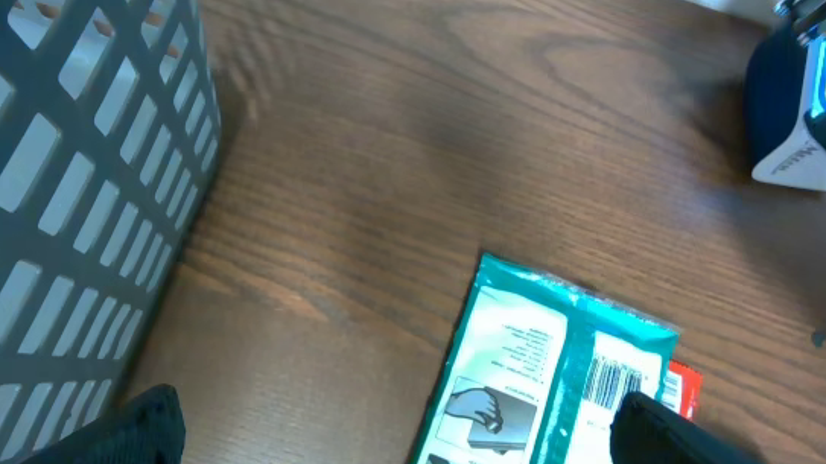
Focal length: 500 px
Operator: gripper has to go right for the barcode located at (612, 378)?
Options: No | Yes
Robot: Yes
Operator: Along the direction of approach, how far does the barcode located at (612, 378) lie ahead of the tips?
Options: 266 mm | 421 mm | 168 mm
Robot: 168 mm
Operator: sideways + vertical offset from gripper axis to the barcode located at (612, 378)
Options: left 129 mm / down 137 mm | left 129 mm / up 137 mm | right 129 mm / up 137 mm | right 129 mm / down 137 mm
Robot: right 129 mm / down 137 mm
